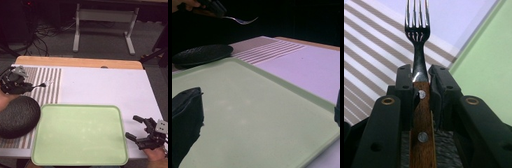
Input: Could you work out the distance between point x=482, y=84 and the wooden handle at x=421, y=140? No need to be exact.
Output: About 7 in.
Input: I need to know which of the wooden handle at x=421, y=140 and point x=363, y=42 is farther from the camera.
Output: Point x=363, y=42.
Input: How far back from the lens is point x=449, y=137? No need to be exact.
Output: About 8 in.
